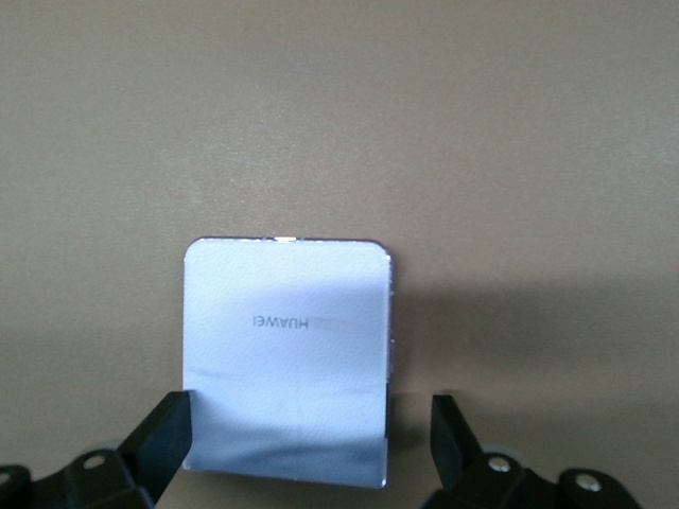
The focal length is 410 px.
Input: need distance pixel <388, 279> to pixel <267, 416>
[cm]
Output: Approx. 6.3 cm
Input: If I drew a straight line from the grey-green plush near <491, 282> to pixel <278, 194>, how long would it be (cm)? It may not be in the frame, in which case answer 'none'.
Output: none
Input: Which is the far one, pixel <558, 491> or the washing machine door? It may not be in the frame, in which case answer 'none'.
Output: none
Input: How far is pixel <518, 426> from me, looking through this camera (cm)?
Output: Approx. 15.3 cm
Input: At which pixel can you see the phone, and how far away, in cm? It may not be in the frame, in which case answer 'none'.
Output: <286, 349>, 14.0 cm
